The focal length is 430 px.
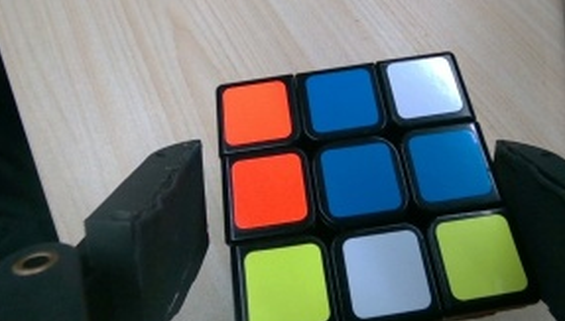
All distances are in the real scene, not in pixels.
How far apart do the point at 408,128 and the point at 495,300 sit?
0.04 meters

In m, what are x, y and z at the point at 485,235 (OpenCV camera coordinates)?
(0.039, 0.014, 0.081)

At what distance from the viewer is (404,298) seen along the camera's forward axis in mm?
78

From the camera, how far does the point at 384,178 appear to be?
8.6 cm

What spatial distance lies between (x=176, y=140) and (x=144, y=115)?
1.7cm

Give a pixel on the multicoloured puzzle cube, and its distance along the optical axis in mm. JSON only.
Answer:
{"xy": [361, 188], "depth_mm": 86}

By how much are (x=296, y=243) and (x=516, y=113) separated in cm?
11.3

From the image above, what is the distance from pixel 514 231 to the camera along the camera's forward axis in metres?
0.07

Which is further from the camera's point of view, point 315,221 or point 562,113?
point 562,113

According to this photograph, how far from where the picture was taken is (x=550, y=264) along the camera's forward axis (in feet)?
0.22

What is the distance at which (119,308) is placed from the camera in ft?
0.22

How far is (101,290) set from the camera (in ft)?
0.22

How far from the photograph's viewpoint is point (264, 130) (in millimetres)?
93

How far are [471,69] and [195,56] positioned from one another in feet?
0.36

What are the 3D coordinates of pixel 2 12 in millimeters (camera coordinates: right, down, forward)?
(-120, -64, 187)

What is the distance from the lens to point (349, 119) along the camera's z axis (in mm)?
92

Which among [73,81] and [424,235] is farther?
[73,81]

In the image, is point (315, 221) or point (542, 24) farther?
point (542, 24)
